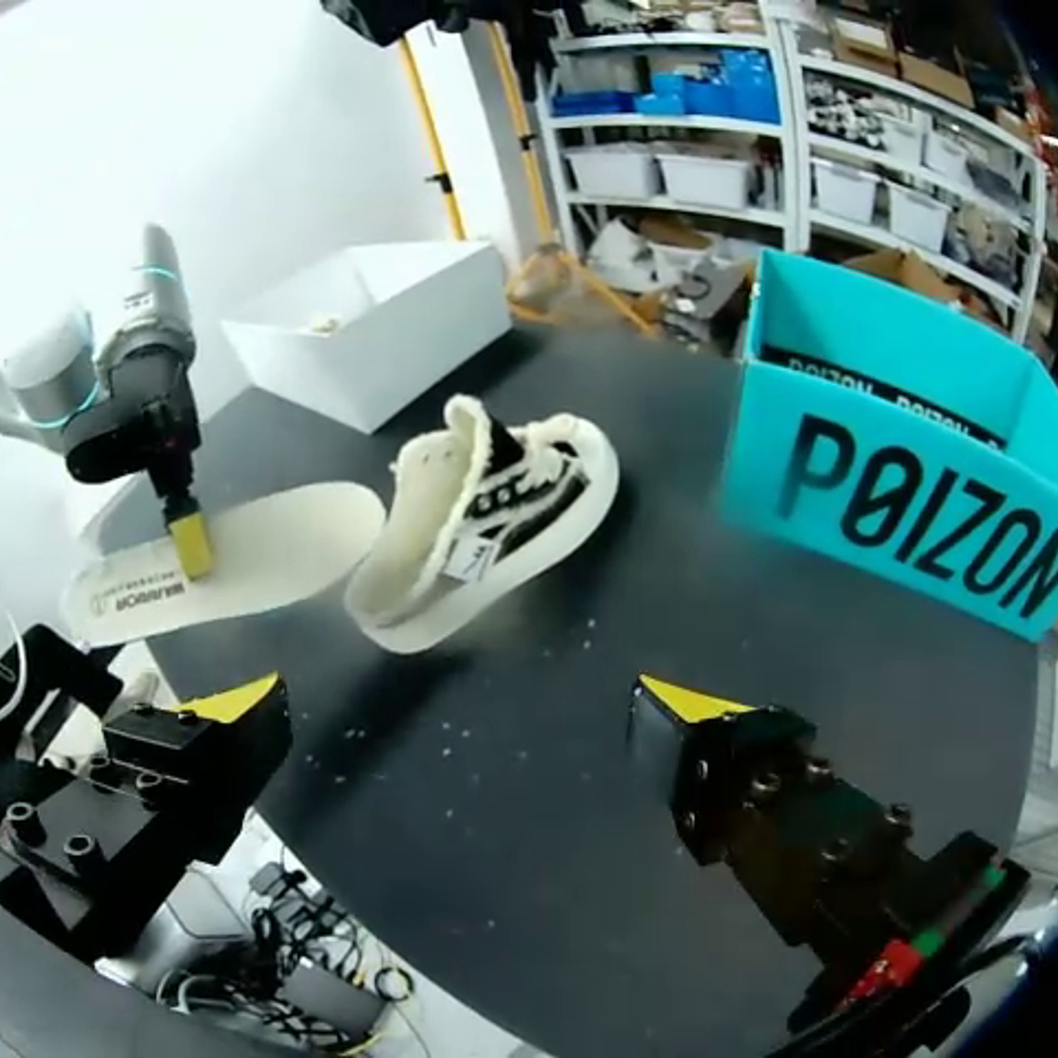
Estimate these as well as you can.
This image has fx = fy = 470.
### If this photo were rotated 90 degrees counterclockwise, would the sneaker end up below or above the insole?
Above

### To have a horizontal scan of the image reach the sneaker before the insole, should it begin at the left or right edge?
Right

